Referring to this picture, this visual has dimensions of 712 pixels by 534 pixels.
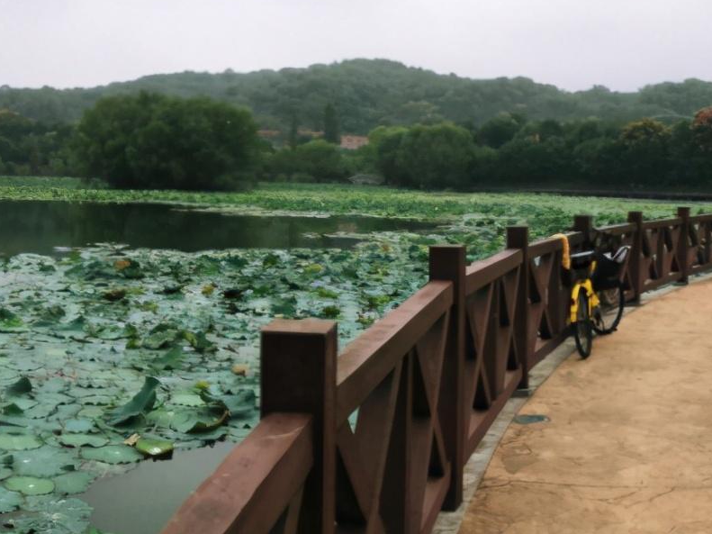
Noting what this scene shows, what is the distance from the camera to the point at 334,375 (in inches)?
73.7

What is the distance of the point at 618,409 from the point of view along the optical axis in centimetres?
538

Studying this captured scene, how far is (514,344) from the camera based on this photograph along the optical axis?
18.3 feet

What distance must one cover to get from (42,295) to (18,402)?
450 centimetres

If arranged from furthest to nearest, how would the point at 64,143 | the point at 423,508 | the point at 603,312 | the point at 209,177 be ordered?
the point at 64,143 → the point at 209,177 → the point at 603,312 → the point at 423,508

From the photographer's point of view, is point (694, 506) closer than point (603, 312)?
Yes

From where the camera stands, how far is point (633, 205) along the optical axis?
41964 mm

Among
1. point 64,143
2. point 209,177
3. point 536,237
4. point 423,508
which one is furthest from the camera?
point 64,143

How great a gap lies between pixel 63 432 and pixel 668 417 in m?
3.37

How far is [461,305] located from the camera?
3881 mm

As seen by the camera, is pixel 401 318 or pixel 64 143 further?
pixel 64 143

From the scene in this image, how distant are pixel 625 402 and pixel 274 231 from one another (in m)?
17.2

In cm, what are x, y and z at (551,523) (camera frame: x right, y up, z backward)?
(77, -101, -362)

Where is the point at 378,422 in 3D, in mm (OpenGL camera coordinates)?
(64, -435, -2573)

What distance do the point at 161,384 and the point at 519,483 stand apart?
2731 mm

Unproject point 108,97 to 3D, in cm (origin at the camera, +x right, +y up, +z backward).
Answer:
(-1495, 1026, -5565)

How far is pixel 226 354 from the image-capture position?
7067mm

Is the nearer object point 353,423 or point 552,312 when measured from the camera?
point 353,423

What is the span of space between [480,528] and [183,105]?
5212 cm

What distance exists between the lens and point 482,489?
406 centimetres

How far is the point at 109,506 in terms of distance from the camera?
14.4 feet

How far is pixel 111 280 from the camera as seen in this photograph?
1107 centimetres

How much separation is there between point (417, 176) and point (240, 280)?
2615 inches
